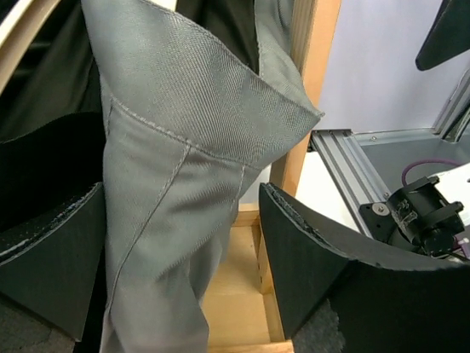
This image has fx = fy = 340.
The distance between the camera and the grey cloth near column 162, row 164 comes out to 106 millimetres.
To be in line with the grey cloth, the fingertips should slide 5 millimetres left.
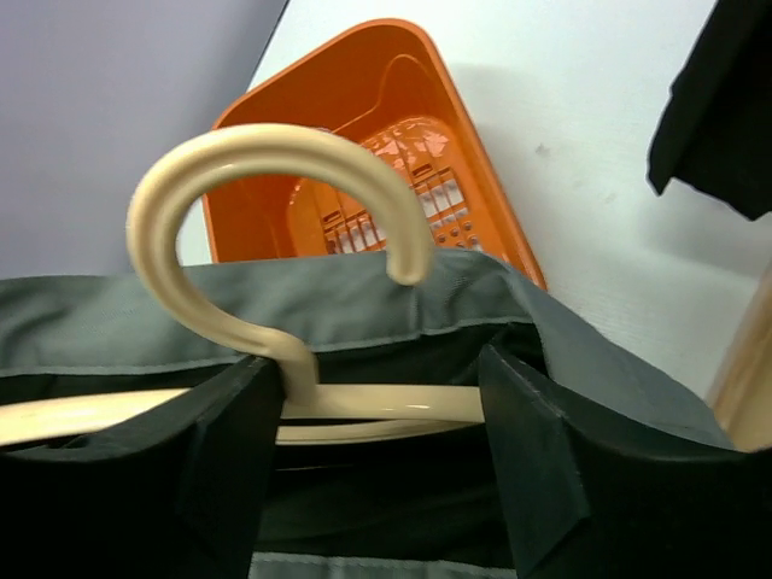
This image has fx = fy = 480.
The distance between the camera and the grey cloth near column 74, row 326 comes out to 185 millimetres.
To be in line with the grey cloth near column 74, row 326, the fingertips should slide 119 millimetres left.
